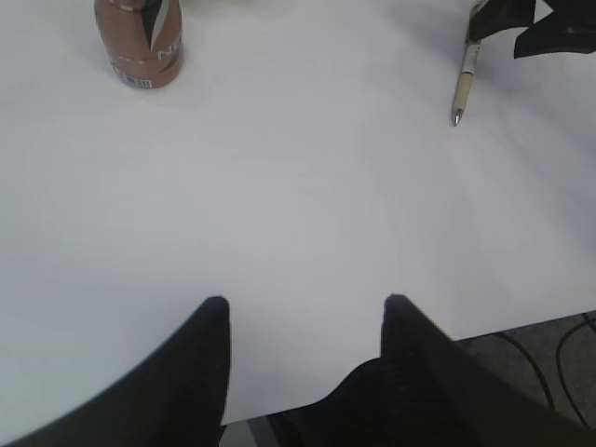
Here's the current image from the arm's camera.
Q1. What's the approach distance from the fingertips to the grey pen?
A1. Approximately 15.3 inches.

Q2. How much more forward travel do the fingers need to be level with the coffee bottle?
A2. Around 8.5 inches forward.

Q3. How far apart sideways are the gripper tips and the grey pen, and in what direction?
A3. It comes to 6.7 inches to the right.

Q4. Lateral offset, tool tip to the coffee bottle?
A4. Close to 4.1 inches to the left.

